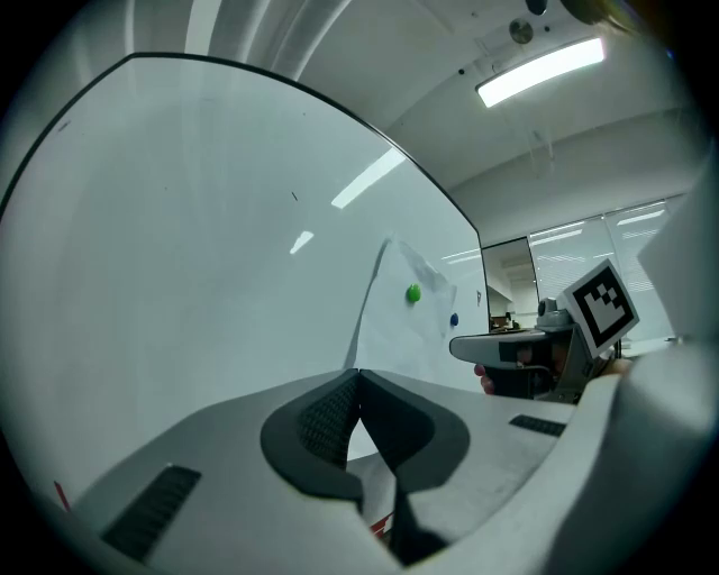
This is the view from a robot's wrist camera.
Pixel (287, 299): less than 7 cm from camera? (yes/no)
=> no
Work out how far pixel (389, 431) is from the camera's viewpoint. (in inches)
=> 3 in
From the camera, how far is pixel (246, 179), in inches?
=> 5 in
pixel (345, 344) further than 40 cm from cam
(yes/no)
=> no
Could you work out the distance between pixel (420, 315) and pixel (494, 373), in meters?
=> 0.14 m
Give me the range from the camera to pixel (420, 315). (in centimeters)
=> 28 cm
